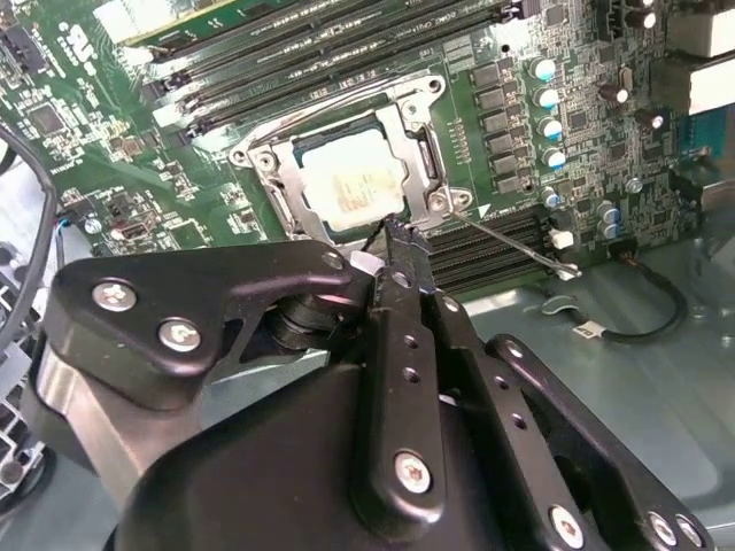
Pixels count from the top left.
Measured from the camera, the closer of the spot at pixel <185, 281> and the spot at pixel <24, 69> is the spot at pixel <185, 281>.
The estimated depth of the spot at pixel <472, 465> from the camera is 78 mm.
Measured from the camera, the spot at pixel <563, 390> is 107 mm away.
